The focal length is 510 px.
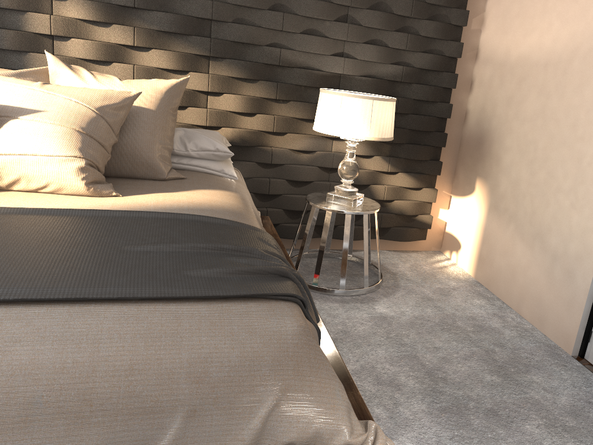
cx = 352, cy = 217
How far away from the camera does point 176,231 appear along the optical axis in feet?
5.50

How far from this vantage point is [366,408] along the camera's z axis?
1510mm

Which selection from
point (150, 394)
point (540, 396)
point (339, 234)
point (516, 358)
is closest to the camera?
point (150, 394)

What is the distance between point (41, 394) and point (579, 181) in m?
2.38

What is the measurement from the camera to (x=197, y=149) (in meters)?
2.62

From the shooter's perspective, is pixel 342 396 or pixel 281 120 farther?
pixel 281 120

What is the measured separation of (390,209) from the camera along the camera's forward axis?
3586 mm

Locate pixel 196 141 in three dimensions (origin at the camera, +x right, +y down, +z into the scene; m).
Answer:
(-0.81, -0.39, 2.63)

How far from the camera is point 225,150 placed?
8.65 ft

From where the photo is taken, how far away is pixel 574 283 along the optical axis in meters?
2.54

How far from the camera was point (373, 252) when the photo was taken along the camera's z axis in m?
3.66

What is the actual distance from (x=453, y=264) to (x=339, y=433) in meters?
2.52

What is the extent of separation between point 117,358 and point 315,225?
237 cm

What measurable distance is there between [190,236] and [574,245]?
1.87 m

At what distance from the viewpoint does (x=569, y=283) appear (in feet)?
8.44

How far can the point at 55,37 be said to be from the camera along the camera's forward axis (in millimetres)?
2699

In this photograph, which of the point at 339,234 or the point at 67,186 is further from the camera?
the point at 339,234

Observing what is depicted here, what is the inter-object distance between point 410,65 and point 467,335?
1.76 metres

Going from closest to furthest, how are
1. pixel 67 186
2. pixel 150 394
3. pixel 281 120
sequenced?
pixel 150 394 < pixel 67 186 < pixel 281 120

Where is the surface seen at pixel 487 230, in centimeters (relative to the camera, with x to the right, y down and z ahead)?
(87, 8, 329)

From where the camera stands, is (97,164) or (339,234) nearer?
(97,164)

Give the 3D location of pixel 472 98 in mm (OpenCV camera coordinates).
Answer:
(833, -825, 3525)

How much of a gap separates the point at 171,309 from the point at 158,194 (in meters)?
0.97
